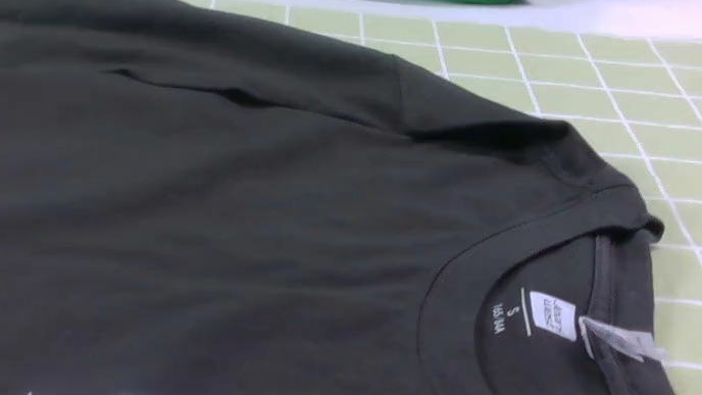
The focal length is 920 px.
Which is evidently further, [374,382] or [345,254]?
[345,254]

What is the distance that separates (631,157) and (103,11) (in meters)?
0.300

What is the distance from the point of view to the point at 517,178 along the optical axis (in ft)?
1.520

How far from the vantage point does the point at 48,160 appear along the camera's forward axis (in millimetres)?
418

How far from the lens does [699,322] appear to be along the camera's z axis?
1.271 ft

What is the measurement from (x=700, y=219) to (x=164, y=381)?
27.4 centimetres

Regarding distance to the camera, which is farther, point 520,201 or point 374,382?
point 520,201

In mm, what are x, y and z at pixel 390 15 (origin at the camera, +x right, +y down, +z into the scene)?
(25, -118, 607)

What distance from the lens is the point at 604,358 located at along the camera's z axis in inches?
14.15

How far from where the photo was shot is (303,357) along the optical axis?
0.338 meters

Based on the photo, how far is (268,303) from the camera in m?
0.360

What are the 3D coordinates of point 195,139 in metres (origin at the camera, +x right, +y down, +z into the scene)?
(-0.076, -0.028, 0.451)

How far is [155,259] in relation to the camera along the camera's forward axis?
373 millimetres

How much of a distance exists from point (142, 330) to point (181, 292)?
26mm

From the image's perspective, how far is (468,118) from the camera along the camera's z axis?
48.7 cm

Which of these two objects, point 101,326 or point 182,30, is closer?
point 101,326

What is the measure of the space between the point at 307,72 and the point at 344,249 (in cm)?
15.2

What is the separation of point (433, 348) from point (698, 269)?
143mm

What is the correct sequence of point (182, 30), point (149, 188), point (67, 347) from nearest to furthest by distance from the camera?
point (67, 347) < point (149, 188) < point (182, 30)

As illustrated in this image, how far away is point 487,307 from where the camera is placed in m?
0.377

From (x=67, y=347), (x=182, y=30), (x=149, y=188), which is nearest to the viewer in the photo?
(x=67, y=347)

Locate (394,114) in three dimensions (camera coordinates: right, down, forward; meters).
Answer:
(0.023, -0.044, 0.495)

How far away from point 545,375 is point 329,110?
0.658 feet
